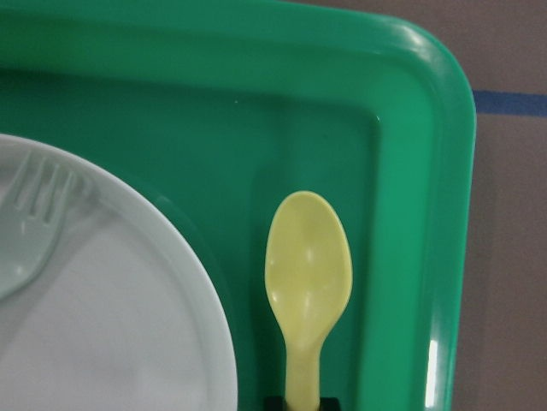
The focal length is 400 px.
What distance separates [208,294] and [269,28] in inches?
3.70

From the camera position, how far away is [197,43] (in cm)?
13.5

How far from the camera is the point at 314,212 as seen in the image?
0.15m

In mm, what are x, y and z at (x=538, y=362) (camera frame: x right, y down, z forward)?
(122, 72, 182)

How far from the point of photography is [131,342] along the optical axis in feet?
0.51

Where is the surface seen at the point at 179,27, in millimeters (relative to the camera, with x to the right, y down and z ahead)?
(-31, -58, 129)

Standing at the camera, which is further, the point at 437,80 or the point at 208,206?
the point at 208,206

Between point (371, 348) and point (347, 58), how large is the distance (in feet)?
0.38

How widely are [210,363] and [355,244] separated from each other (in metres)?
0.07

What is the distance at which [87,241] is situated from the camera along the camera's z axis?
0.493 ft

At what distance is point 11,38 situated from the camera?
137 millimetres

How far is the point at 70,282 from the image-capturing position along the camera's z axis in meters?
0.15

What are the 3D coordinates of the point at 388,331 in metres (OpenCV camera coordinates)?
(0.046, 0.050, 0.160)

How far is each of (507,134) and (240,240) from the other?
0.417 ft

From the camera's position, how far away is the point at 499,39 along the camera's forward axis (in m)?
0.17

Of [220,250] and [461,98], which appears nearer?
[461,98]

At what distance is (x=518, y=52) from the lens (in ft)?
0.58

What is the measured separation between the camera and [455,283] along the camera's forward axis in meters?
0.14

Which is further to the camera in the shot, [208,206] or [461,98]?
[208,206]

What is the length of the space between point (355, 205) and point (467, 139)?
49mm
